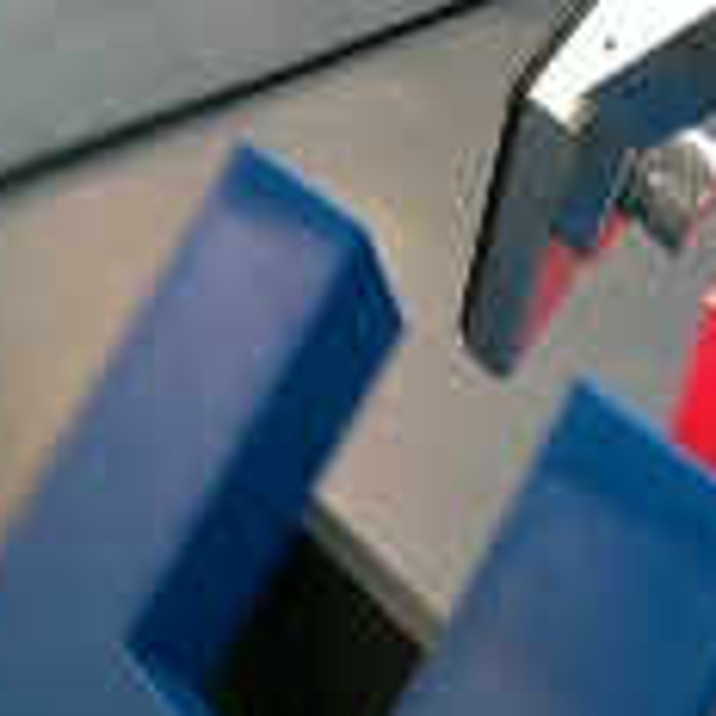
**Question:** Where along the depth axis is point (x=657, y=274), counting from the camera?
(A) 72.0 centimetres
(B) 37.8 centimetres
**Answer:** (B)

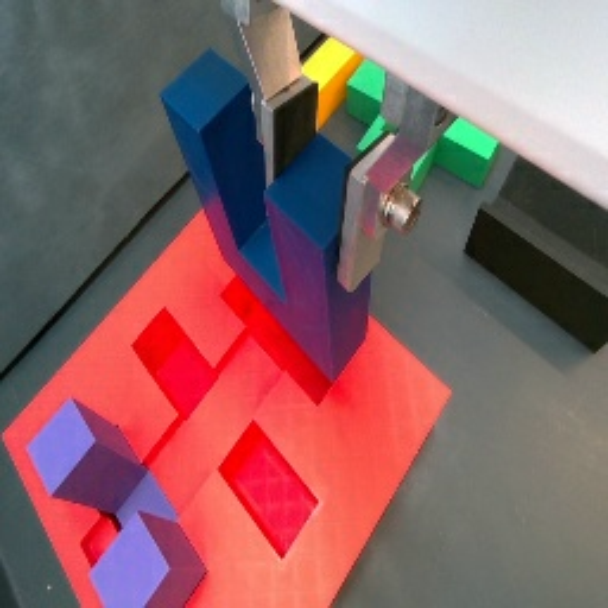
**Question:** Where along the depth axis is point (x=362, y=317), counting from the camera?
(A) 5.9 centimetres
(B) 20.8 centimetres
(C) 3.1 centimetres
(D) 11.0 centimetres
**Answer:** (B)

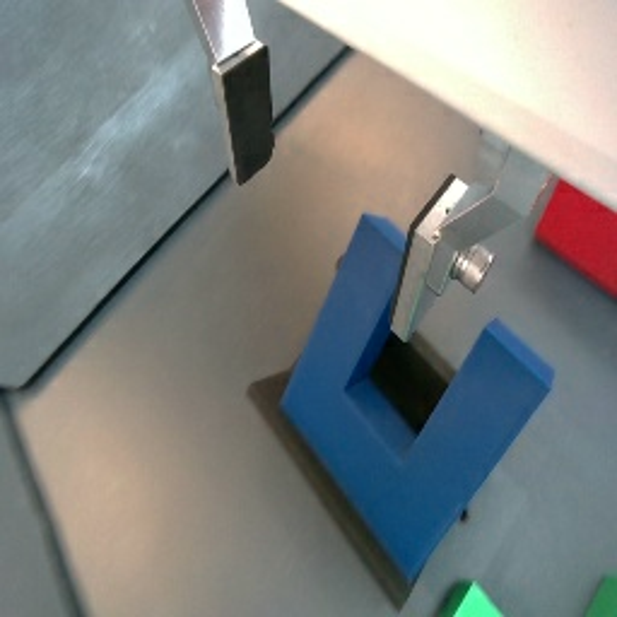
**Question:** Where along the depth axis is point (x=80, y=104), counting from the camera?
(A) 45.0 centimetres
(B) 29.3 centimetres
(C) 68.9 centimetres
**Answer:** (B)

